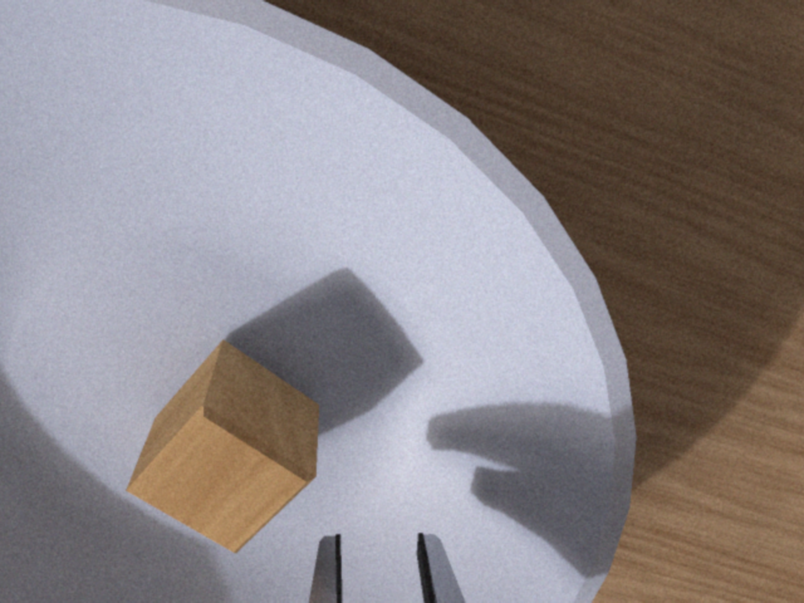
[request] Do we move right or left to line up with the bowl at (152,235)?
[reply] Left.
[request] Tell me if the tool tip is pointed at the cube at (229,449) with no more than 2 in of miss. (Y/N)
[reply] Y.
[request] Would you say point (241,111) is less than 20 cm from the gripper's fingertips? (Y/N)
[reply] Y.
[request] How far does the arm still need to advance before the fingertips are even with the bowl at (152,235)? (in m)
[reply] Roughly 0.024 m.
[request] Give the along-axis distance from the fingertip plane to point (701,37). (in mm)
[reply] Roughly 27 mm.
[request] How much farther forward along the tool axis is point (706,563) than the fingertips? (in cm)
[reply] Roughly 2.5 cm.
